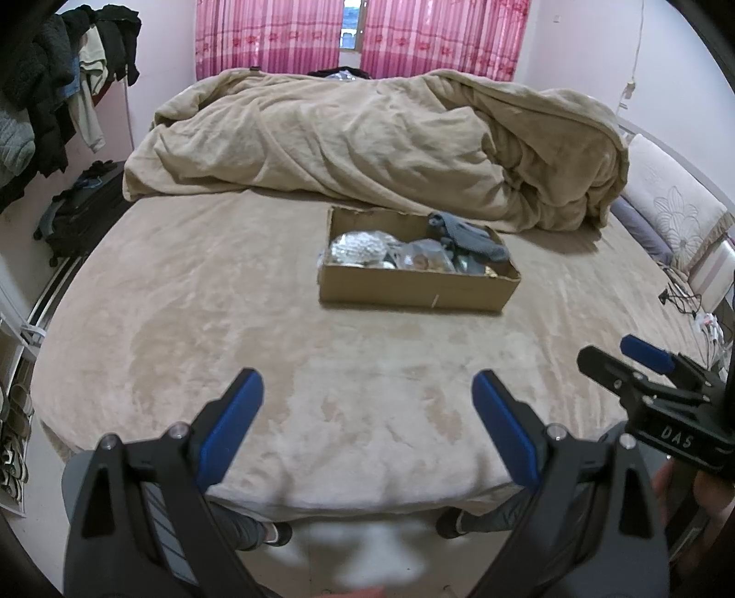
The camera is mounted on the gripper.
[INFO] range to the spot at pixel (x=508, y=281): 322 mm
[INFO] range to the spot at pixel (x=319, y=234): 443 mm
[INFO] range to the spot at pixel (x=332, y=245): 346 mm
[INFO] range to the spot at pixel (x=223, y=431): 77 mm
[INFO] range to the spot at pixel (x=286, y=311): 330 mm
